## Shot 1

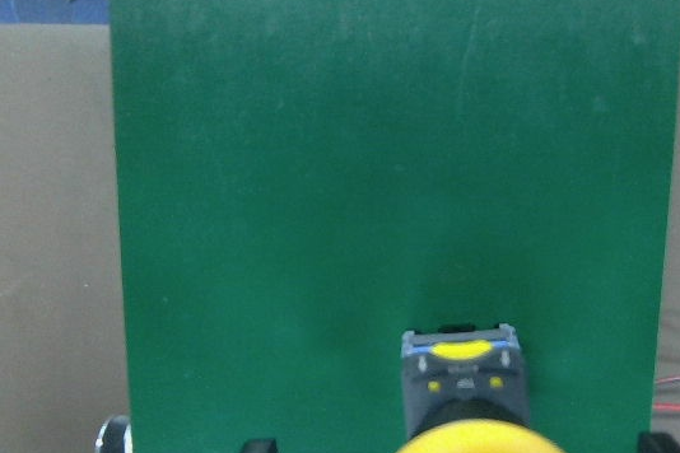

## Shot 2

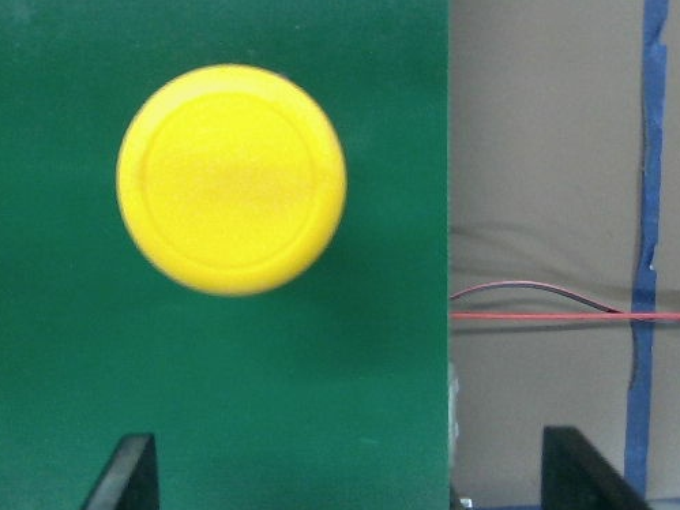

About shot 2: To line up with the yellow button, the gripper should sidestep left.
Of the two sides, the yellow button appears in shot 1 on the right.
